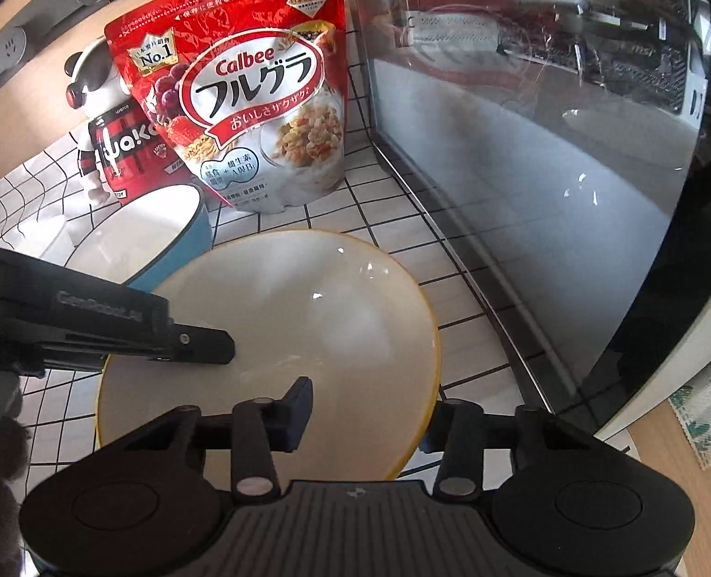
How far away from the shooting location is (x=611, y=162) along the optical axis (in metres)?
0.074

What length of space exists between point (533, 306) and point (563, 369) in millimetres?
33

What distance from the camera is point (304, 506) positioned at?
49mm

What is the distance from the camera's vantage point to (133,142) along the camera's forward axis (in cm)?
25.8

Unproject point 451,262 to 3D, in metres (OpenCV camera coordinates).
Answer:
(0.070, -0.019, 0.243)

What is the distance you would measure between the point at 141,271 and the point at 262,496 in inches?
6.85

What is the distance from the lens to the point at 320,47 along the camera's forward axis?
0.883 feet

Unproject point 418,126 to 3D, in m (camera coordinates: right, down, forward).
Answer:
(0.047, -0.122, 0.236)

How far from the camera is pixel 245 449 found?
65 mm

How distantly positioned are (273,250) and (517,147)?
120mm

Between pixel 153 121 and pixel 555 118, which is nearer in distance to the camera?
pixel 555 118

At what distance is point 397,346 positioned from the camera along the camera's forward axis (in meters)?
0.124

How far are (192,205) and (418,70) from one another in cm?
19.2

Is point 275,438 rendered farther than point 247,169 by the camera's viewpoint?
No

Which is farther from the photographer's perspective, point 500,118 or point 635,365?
point 500,118

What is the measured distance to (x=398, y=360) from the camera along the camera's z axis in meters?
0.121

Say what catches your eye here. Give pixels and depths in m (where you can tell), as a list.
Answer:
- glass-sided computer case (513, 176)
- red cereal bag (250, 108): 0.266 m

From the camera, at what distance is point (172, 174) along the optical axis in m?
0.301
